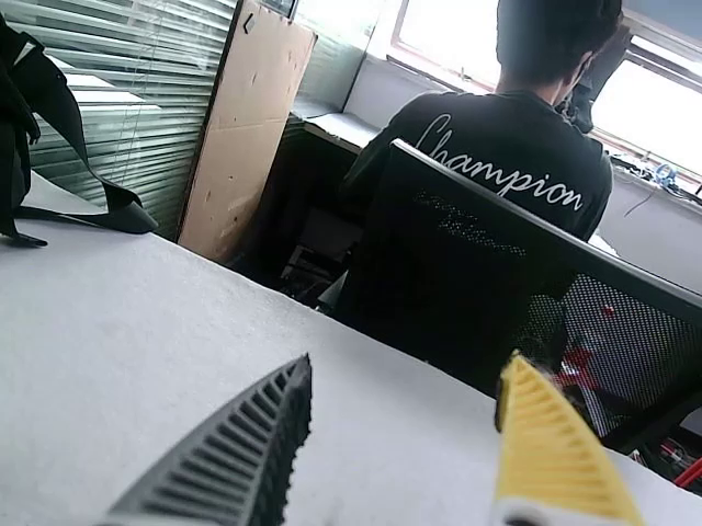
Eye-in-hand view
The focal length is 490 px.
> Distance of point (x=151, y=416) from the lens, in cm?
Its depth is about 32.8 centimetres.
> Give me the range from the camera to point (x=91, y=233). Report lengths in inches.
I'd estimate 19.3 inches.
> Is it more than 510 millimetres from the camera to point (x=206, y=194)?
yep
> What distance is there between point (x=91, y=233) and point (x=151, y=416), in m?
Around 0.242 metres.
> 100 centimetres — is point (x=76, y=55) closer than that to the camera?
yep
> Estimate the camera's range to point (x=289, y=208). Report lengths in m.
Looks like 1.958 metres.
